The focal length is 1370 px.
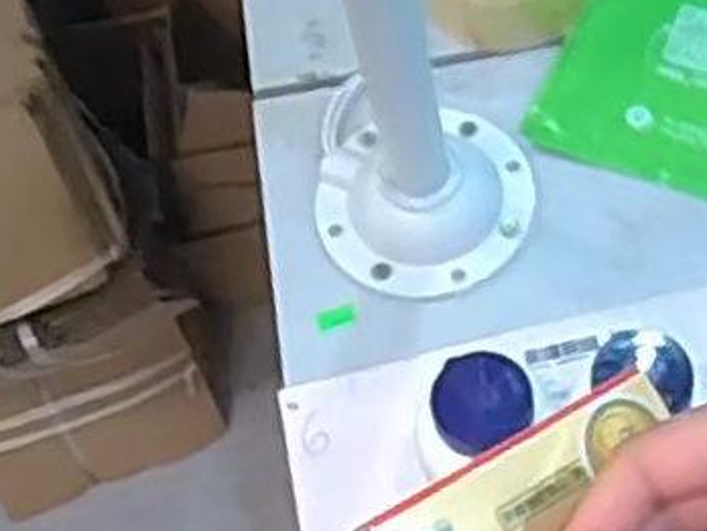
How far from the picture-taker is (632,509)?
315 millimetres

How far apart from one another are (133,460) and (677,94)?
90.4 cm

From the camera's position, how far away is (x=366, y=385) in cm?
75.1

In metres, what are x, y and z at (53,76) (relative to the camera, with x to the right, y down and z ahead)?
(-0.247, -0.159, 1.185)

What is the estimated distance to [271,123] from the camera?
84.8 centimetres

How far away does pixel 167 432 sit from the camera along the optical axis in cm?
152.6

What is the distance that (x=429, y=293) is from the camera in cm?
77.3

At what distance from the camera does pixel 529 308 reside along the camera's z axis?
76.1cm

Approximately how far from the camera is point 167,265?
61.10 inches

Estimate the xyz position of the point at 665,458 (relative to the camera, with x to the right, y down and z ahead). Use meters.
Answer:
(0.072, 0.045, 0.313)

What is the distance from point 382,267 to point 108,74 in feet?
2.80

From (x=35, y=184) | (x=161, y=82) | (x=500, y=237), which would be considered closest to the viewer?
(x=500, y=237)

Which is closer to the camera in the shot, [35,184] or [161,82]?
[35,184]

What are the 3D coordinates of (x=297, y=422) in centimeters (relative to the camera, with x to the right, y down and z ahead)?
(-2.9, 8.3, 75.0)

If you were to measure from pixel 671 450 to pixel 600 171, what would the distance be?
0.49 m

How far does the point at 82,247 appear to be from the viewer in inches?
48.83

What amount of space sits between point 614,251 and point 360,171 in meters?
0.16

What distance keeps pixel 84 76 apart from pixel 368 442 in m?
0.93

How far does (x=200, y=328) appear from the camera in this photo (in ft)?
5.09

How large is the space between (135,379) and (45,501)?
0.17 m

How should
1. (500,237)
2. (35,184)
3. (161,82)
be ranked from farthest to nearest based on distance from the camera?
(161,82), (35,184), (500,237)

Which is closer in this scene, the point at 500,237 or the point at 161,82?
the point at 500,237
